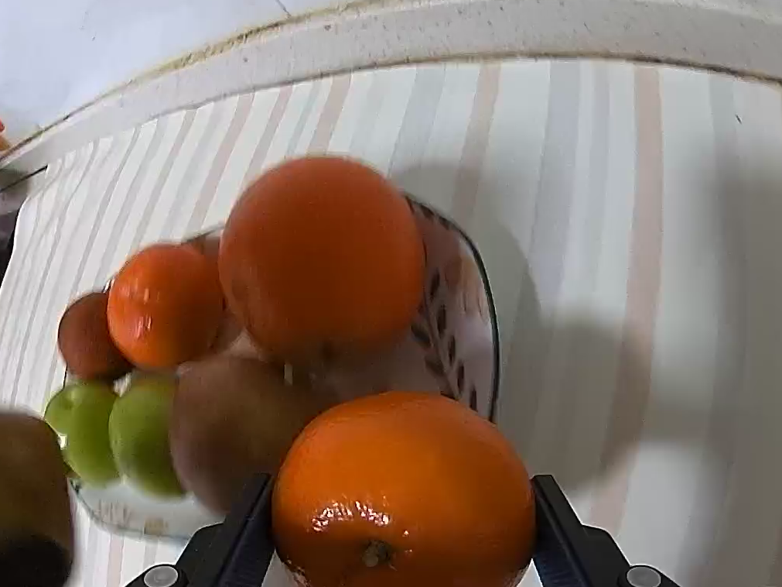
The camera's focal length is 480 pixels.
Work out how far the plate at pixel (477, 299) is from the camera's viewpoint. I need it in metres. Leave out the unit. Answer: 0.168
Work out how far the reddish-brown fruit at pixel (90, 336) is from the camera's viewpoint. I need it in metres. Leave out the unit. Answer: 0.217
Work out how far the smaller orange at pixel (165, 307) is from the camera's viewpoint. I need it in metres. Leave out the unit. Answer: 0.198
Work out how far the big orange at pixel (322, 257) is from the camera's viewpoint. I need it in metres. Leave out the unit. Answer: 0.140
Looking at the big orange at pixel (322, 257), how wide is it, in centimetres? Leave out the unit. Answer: 7.0
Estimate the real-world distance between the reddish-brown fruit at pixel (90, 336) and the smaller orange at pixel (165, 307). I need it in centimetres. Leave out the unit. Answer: 6.3
